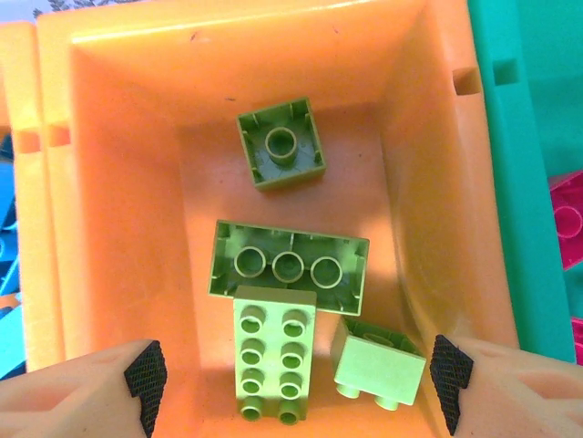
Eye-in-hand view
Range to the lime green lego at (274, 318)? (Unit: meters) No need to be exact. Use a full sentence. From where the picture was taken, the lime green lego at (274, 318) is about 0.13 meters away.
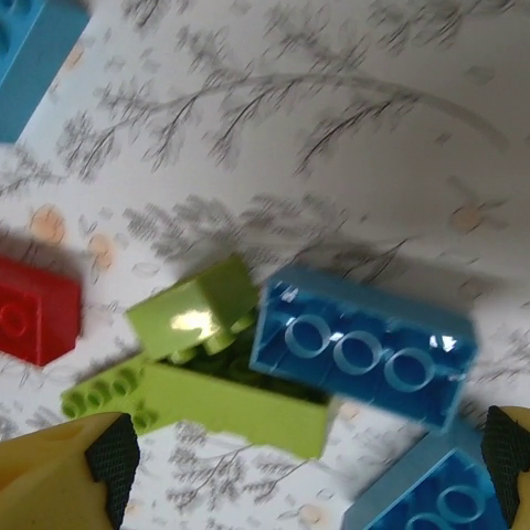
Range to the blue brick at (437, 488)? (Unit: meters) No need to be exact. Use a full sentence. From where the picture was taken, the blue brick at (437, 488) is about 0.14 meters away.
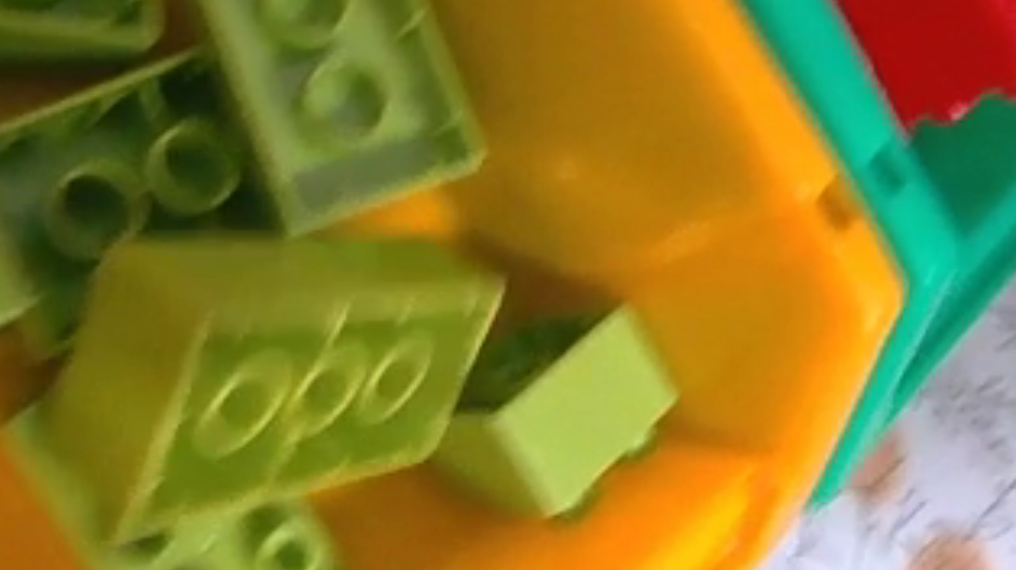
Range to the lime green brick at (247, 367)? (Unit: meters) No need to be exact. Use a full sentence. From where the picture was taken, the lime green brick at (247, 367) is about 0.16 meters away.
